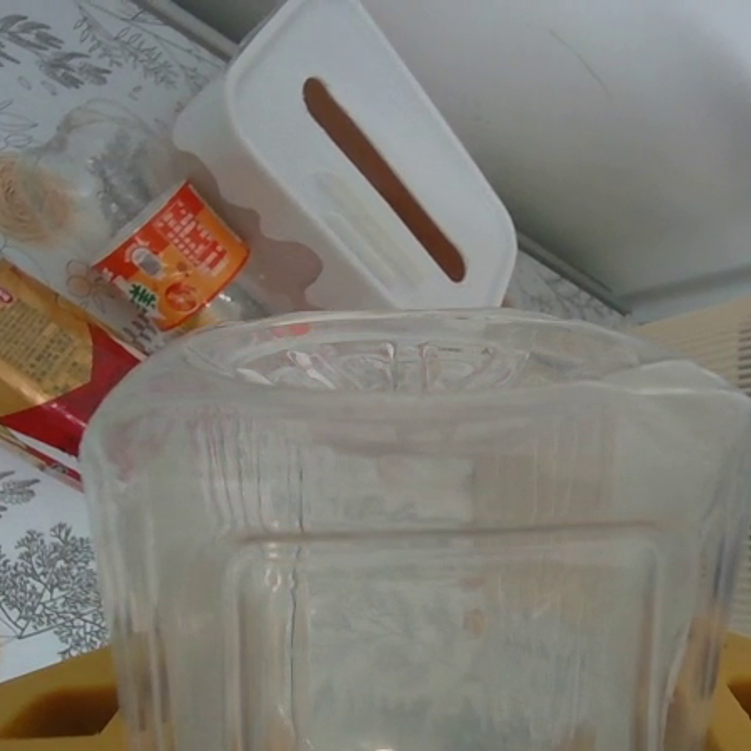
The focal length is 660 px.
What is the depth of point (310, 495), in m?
0.064
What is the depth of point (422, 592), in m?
0.065
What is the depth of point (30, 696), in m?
0.070
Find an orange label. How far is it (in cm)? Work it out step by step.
Location: (181, 258)
Edges: (132, 302), (220, 220)
Apparent size = √((220 - 132)² + (302 - 220)²) = 120 px
Physical size ≈ 5.3 cm
Distance from the camera = focal length × physical size / apparent size = 660 × 5.3 / 120 = 29.1 cm
